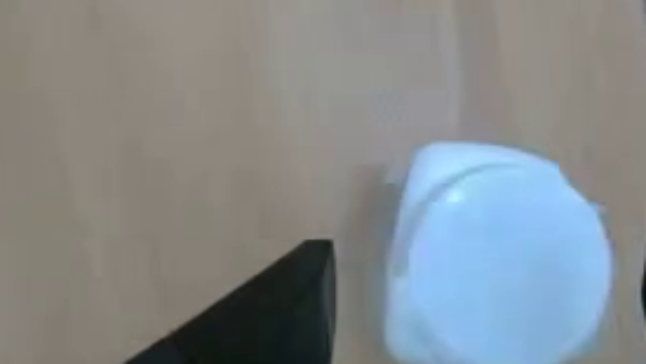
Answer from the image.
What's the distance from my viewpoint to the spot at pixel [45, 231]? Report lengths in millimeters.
364
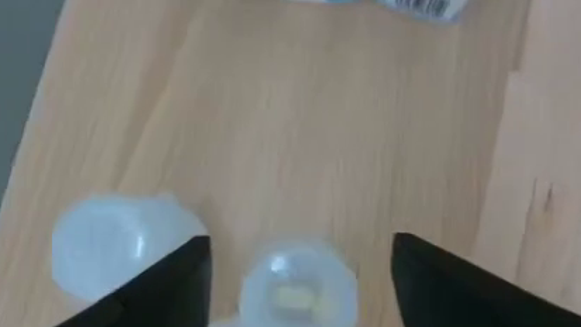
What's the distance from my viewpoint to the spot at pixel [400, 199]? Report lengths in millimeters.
178
